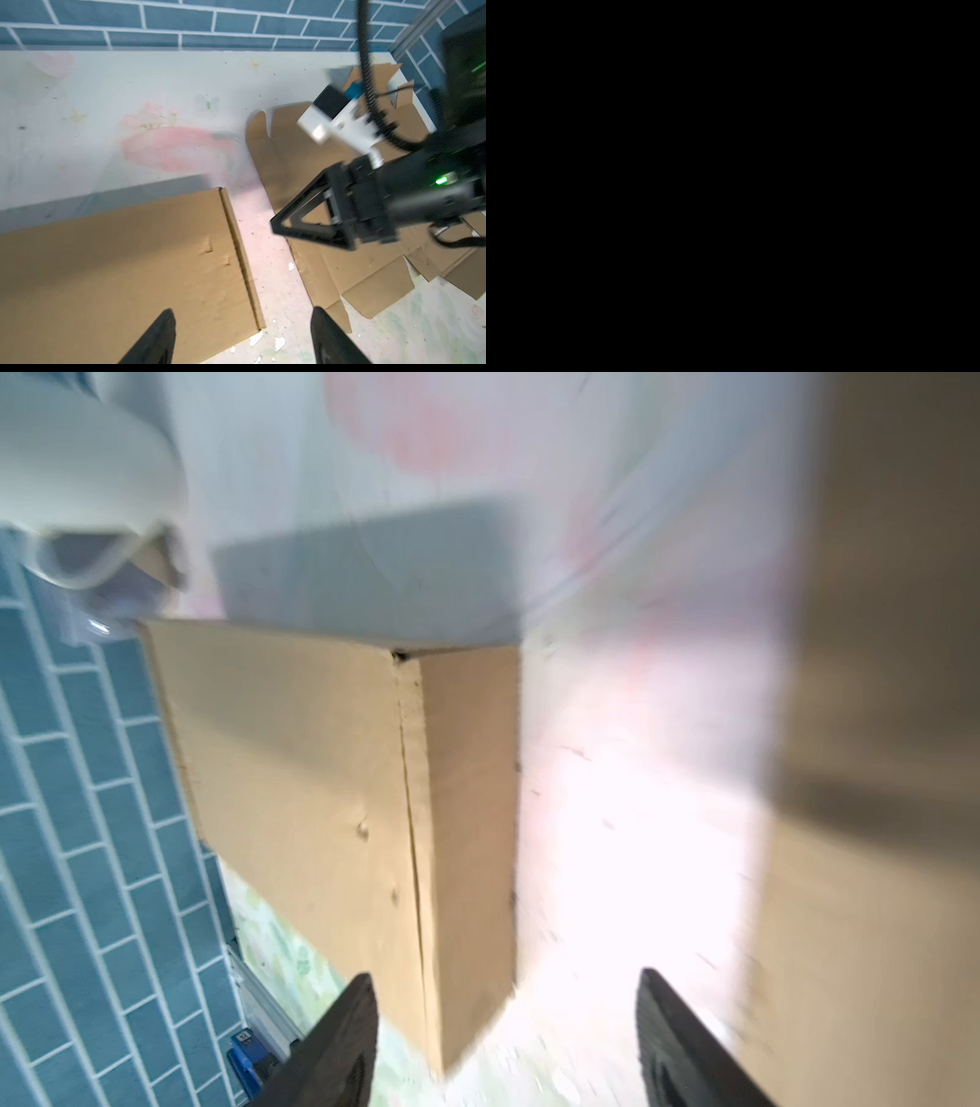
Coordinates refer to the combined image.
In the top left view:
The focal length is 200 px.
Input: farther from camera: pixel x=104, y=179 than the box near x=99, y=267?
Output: yep
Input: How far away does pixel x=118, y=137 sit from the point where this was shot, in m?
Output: 0.30 m
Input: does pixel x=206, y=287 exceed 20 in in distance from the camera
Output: nope
